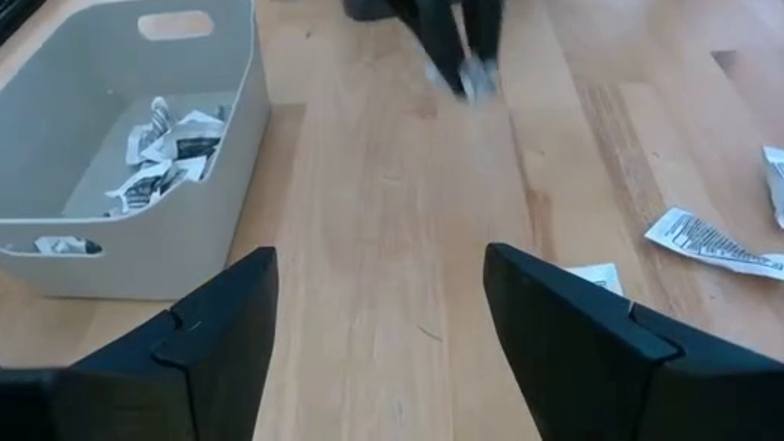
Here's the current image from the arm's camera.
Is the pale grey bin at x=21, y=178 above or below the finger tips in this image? The pale grey bin at x=21, y=178 appears above the finger tips in the image.
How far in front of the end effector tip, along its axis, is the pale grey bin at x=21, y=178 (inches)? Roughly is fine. It's 7 in.
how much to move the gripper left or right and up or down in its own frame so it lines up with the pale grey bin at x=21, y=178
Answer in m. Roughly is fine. The sideways and vertical offset from the gripper's axis to the pale grey bin at x=21, y=178 is 0.20 m left and 0.04 m down.
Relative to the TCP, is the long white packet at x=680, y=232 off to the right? yep
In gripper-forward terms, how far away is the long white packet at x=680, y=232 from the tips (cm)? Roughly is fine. 12 cm from the fingertips.
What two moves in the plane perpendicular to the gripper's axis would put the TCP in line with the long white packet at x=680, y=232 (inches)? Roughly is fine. Move the gripper 6 in right and 2 in down.
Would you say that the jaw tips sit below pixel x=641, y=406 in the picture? Nope.
